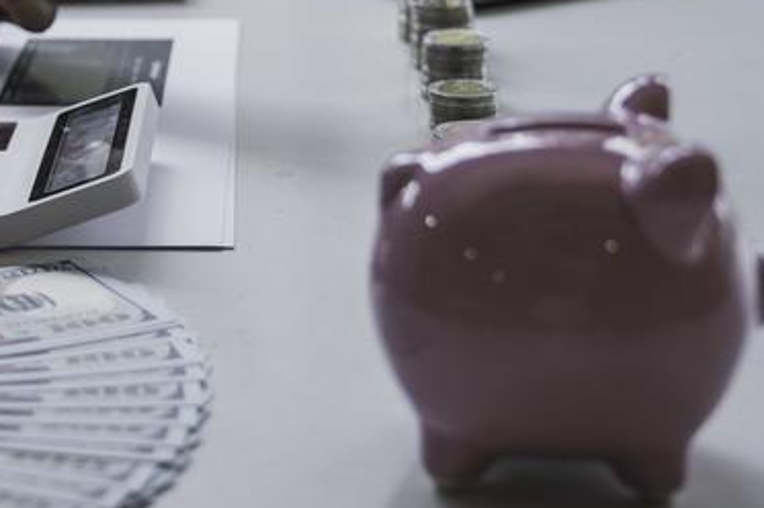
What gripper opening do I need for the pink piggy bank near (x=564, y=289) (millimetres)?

Roughly 93 millimetres.

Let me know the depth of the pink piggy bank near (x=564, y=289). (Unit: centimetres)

Roughly 71.6 centimetres.

